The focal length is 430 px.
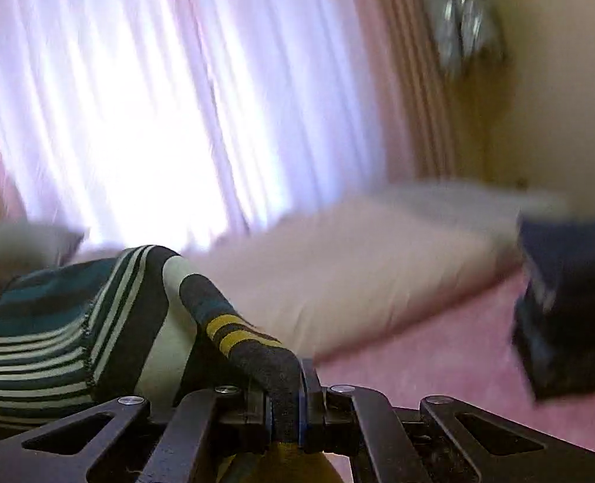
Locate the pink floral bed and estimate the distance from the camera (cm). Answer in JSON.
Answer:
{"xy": [431, 372], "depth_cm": 79.8}

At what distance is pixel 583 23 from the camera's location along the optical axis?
1297 millimetres

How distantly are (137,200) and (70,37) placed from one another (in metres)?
0.783

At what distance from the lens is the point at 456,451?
0.224 ft

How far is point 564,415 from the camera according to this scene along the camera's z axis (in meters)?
0.590

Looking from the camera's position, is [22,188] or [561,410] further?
[22,188]

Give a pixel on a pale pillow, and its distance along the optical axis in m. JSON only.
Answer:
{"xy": [343, 269], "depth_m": 1.072}

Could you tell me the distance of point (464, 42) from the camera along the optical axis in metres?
1.702

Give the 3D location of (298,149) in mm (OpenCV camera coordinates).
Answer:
(4, -401, 1899)

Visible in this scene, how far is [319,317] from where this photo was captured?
93.3 cm

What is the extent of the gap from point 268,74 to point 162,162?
57.9cm

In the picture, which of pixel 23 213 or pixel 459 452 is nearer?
pixel 459 452

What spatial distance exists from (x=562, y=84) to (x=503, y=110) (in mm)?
366

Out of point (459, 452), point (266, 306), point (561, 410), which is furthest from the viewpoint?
point (266, 306)

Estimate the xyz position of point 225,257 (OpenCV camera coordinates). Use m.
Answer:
(-0.221, 0.048, 1.357)

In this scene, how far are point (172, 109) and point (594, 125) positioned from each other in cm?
172.9

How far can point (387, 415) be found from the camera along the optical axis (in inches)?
3.15

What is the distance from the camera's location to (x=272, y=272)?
3.832 feet

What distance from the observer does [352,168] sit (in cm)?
196.3
